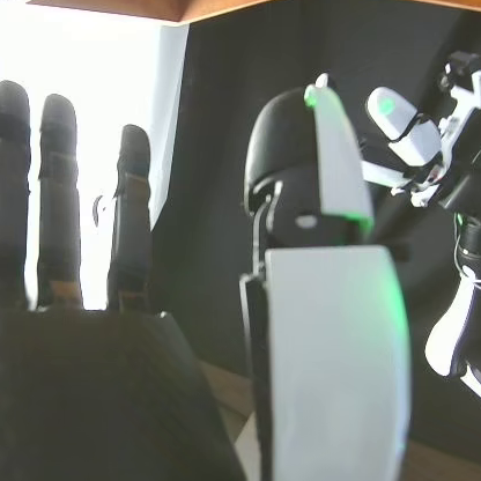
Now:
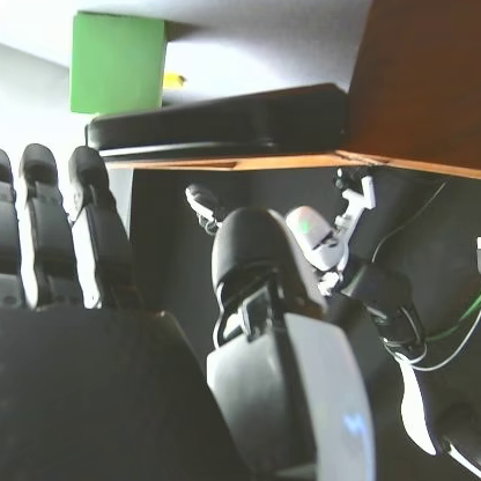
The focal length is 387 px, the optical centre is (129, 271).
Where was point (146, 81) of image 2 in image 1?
out of view
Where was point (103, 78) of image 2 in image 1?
out of view
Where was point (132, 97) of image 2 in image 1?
out of view
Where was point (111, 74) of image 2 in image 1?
out of view
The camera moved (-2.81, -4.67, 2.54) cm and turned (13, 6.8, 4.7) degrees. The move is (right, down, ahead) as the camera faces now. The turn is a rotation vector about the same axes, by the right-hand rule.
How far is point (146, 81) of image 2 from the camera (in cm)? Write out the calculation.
In image 1: out of view, so can't triangulate
Depth by eye ≈ 26.7 cm
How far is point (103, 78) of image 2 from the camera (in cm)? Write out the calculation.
In image 1: out of view, so can't triangulate
Depth by eye ≈ 26.7 cm
